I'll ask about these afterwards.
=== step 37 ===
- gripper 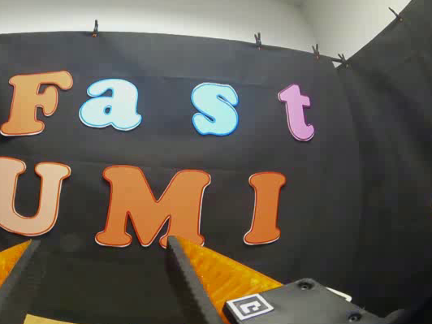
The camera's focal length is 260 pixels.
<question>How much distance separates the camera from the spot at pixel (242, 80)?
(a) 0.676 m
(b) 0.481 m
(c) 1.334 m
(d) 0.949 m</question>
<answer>(d) 0.949 m</answer>
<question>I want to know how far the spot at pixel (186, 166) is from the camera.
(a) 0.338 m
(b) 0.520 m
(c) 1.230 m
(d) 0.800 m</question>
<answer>(d) 0.800 m</answer>
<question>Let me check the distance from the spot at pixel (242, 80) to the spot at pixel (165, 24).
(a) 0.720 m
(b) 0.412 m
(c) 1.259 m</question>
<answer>(c) 1.259 m</answer>
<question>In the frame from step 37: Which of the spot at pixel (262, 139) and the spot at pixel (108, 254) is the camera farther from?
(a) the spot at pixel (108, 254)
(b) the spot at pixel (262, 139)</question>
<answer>(b) the spot at pixel (262, 139)</answer>
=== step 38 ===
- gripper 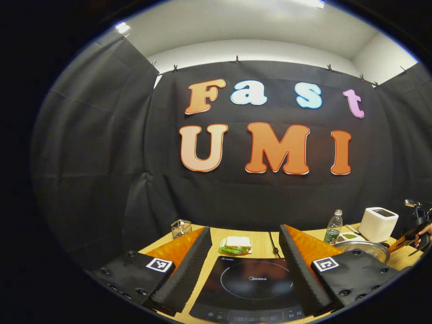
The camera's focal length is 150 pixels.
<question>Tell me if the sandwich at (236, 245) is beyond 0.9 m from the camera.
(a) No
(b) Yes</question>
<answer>(a) No</answer>
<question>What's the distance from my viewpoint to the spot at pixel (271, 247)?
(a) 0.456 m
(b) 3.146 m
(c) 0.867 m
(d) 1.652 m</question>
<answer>(a) 0.456 m</answer>
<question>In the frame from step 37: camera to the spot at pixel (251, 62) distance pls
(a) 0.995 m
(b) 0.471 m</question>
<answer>(a) 0.995 m</answer>
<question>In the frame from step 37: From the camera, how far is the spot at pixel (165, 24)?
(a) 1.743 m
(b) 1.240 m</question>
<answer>(a) 1.743 m</answer>
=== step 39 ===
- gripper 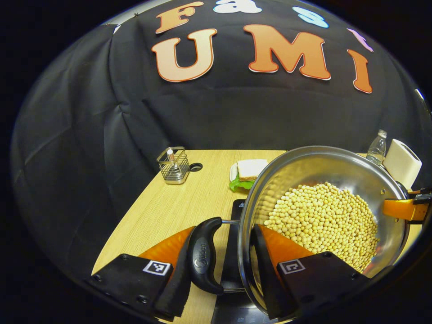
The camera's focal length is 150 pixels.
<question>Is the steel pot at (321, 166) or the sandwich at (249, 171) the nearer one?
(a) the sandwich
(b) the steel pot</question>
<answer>(b) the steel pot</answer>
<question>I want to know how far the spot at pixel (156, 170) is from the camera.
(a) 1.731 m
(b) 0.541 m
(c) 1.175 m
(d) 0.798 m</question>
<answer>(d) 0.798 m</answer>
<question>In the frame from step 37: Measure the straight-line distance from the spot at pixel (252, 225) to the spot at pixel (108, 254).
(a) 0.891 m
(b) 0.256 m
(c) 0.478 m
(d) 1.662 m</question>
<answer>(c) 0.478 m</answer>
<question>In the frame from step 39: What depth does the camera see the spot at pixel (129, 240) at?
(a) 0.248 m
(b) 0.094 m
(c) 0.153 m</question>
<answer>(a) 0.248 m</answer>
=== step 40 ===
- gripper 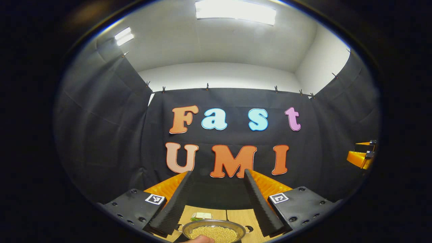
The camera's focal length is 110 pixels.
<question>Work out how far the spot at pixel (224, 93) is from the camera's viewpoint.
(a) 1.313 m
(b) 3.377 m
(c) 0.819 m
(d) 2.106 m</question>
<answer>(c) 0.819 m</answer>
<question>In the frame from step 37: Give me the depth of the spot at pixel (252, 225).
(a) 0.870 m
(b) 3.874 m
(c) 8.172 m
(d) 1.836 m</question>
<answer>(a) 0.870 m</answer>
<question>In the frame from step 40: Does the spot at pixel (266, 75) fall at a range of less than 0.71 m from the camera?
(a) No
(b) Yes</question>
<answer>(a) No</answer>
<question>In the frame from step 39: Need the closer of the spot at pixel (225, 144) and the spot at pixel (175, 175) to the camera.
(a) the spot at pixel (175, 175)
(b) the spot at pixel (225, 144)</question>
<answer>(a) the spot at pixel (175, 175)</answer>
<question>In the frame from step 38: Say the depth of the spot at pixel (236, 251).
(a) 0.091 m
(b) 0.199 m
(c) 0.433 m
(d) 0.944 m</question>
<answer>(c) 0.433 m</answer>
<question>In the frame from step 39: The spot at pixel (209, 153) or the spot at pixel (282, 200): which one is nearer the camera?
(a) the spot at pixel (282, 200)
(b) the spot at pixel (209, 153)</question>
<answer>(a) the spot at pixel (282, 200)</answer>
